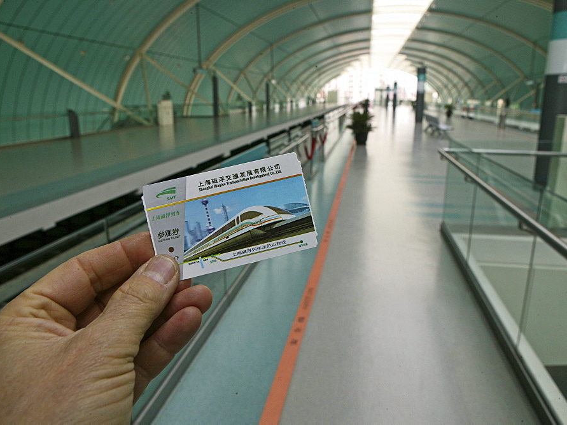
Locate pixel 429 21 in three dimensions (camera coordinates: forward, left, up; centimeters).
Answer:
(3316, -1171, 1532)

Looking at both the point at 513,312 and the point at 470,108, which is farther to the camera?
the point at 470,108

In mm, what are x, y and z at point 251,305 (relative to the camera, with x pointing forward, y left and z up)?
(4204, 323, -949)

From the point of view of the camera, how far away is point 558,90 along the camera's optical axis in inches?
320

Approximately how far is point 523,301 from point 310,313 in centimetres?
183

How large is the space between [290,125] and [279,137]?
1915 mm

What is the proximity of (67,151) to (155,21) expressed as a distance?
1382 centimetres

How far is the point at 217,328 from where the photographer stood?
3.80 metres

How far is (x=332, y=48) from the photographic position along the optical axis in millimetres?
44706

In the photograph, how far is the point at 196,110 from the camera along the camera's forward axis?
83.4 feet

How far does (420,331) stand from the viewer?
3727mm

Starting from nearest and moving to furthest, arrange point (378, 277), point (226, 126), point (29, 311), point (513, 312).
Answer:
1. point (29, 311)
2. point (513, 312)
3. point (378, 277)
4. point (226, 126)

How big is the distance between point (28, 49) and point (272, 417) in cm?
1621

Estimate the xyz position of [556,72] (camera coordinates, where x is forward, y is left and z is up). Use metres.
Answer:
(8.04, -5.33, 2.74)

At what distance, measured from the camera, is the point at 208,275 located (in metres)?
3.84

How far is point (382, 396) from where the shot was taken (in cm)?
294

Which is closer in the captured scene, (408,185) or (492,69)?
(408,185)

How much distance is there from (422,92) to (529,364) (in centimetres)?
2865

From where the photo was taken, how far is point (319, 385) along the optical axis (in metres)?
3.06

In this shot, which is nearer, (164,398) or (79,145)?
(164,398)

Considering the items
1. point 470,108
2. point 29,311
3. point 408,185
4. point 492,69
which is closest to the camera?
point 29,311

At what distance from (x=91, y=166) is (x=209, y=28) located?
20.0m

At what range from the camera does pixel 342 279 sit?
15.7ft
